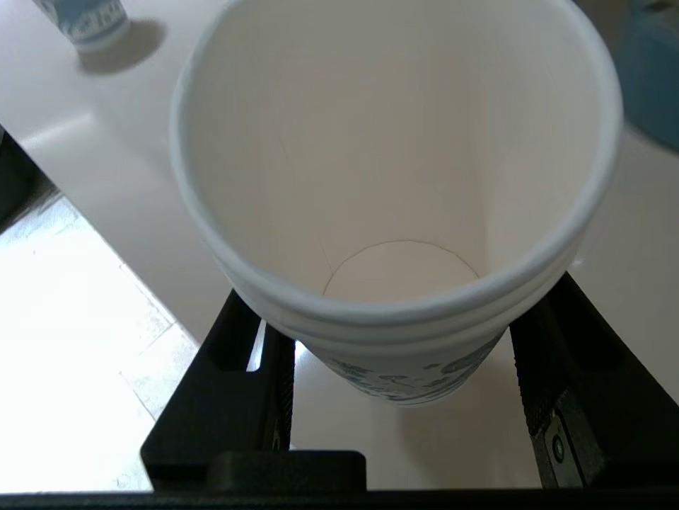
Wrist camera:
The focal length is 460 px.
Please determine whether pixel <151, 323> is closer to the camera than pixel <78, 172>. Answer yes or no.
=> no
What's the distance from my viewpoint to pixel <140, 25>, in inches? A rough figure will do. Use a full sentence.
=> From where the picture was taken, pixel <140, 25> is about 18 inches away.
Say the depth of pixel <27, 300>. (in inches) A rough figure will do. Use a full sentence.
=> Relative to the camera, pixel <27, 300> sits at a depth of 57 inches.
